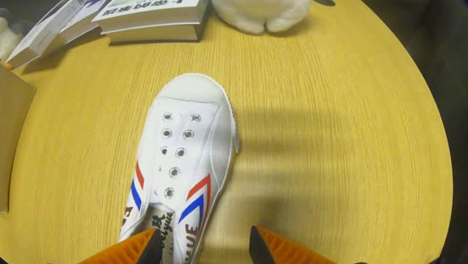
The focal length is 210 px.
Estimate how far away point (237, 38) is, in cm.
27.1
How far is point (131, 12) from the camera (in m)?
0.220
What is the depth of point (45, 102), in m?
0.299
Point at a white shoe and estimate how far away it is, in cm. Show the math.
Pixel: (180, 165)
Edges: (133, 173), (218, 201)
Size in pixels = sqrt((218 - 133)^2 + (201 - 173)^2) = 89 px
Actual size ≈ 7.7 cm
Depth = focal length * actual size / size in pixels = 210 * 7.7 / 89 = 18.2 cm
